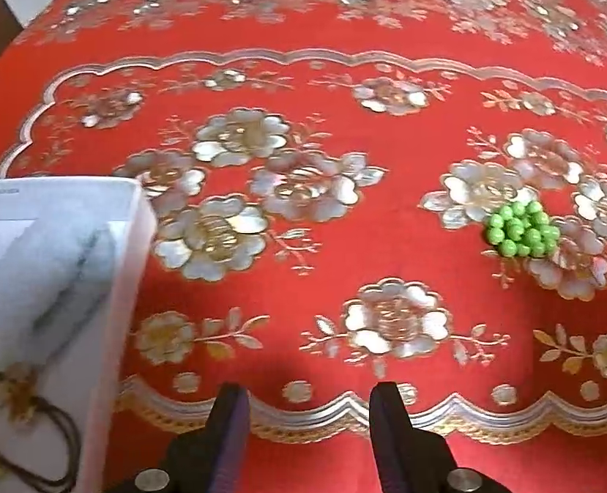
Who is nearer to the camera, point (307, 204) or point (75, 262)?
Point (75, 262)
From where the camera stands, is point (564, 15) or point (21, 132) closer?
Point (21, 132)
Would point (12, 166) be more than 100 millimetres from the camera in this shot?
Yes
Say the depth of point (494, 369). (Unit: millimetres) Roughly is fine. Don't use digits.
One hundred ninety-seven millimetres
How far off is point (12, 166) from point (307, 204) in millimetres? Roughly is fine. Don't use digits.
Two hundred twenty-three millimetres
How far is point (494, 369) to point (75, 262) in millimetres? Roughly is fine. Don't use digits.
Two hundred eight millimetres
